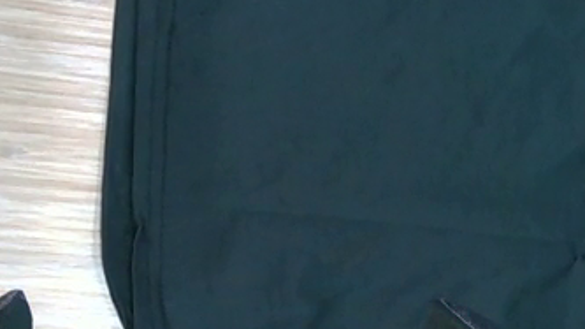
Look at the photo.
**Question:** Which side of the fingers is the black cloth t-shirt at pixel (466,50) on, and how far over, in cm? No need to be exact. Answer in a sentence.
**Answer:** Measured sideways from the fingers, the position of the black cloth t-shirt at pixel (466,50) is 11 centimetres right.

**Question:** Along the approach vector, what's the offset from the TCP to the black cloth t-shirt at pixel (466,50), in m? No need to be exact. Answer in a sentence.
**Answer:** The approach depth from the fingertips to the black cloth t-shirt at pixel (466,50) is about 0.19 metres.

